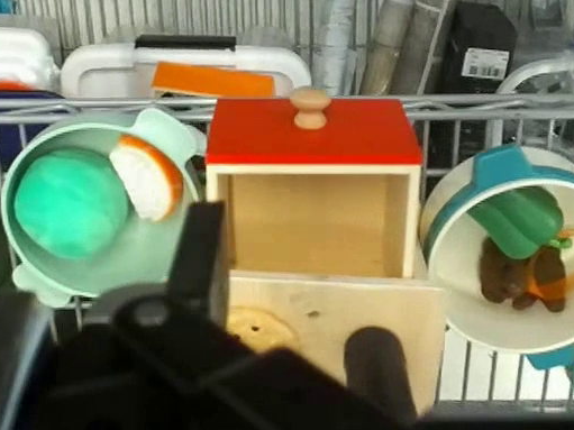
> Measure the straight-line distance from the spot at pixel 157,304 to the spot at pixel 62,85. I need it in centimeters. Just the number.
87.1
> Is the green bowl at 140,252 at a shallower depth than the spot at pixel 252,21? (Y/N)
Y
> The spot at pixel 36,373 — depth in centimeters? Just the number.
10.6
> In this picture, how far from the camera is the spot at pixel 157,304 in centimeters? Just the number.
11.8
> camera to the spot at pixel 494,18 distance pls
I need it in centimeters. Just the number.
99.4
